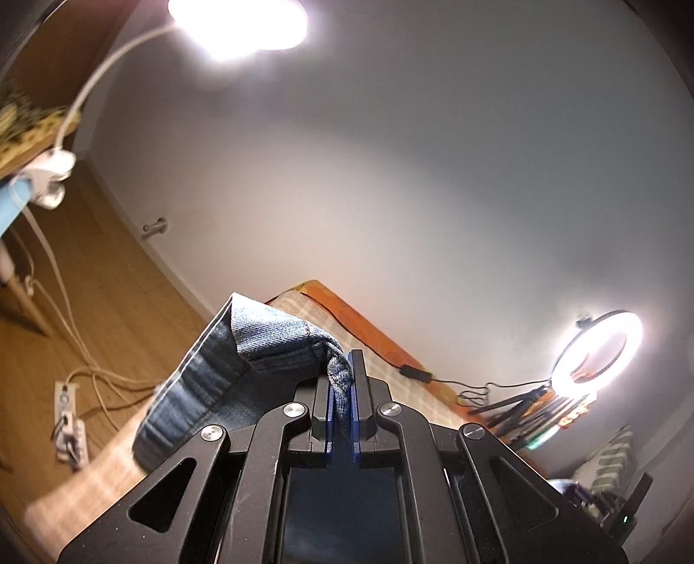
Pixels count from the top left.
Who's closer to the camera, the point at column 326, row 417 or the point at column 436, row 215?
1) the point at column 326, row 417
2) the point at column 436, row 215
1

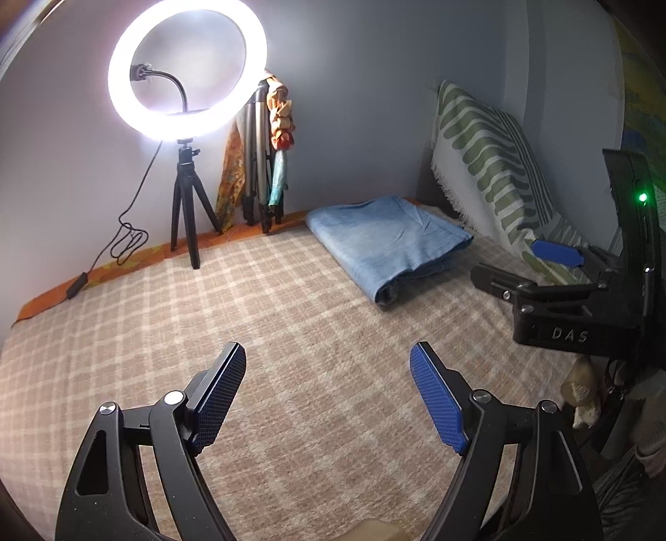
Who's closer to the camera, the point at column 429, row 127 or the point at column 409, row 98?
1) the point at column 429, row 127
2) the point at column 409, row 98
2

